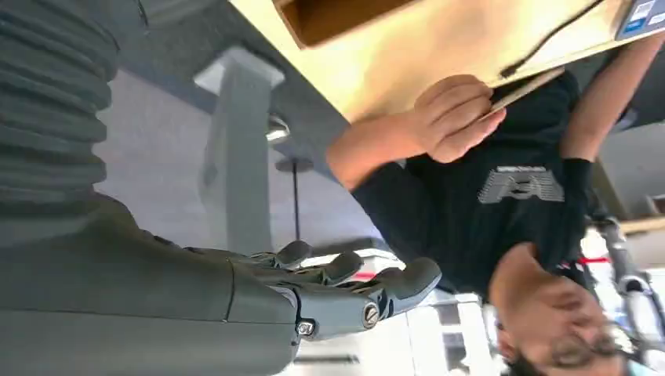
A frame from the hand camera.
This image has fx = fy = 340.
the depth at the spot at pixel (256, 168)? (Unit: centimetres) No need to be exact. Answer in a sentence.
Measured from the camera, the spot at pixel (256, 168) is 137 centimetres away.

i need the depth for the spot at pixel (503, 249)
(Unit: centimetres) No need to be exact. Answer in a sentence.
Seen from the camera, the spot at pixel (503, 249) lies at a depth of 68 centimetres.

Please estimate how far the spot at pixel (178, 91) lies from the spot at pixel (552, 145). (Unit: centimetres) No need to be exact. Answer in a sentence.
The actual distance between the spot at pixel (178, 91) and the spot at pixel (552, 145) is close to 155 centimetres.

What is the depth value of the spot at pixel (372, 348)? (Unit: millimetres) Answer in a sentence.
The z-distance from the camera to the spot at pixel (372, 348) is 5142 millimetres.

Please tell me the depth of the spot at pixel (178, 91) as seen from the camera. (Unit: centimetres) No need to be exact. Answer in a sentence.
The spot at pixel (178, 91) has a depth from the camera of 161 centimetres.

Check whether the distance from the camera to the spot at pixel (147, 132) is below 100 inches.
Yes.

